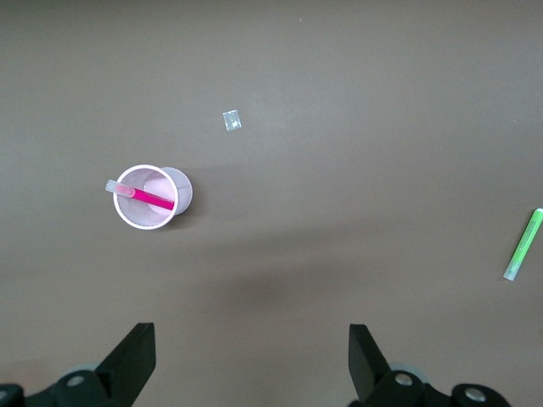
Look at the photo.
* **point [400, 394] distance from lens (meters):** 0.097
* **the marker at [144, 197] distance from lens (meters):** 0.473
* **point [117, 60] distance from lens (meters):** 0.514
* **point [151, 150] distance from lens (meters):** 0.535
